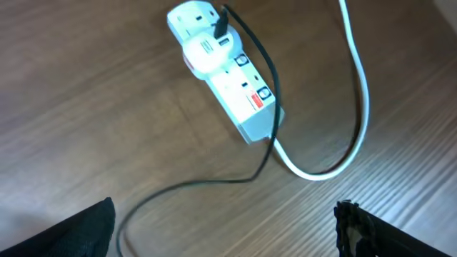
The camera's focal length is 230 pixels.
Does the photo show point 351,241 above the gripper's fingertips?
Nope.
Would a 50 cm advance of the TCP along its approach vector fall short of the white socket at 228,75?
Nope.
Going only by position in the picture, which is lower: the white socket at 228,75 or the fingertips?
The fingertips.
